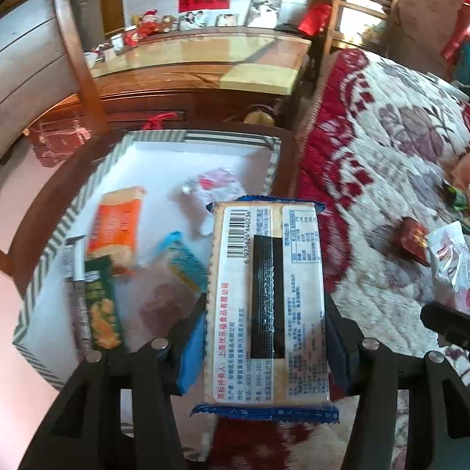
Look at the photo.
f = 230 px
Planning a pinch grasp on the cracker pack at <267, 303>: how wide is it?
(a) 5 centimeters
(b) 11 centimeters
a
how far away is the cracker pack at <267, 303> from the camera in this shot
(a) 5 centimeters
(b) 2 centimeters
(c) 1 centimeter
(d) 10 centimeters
d
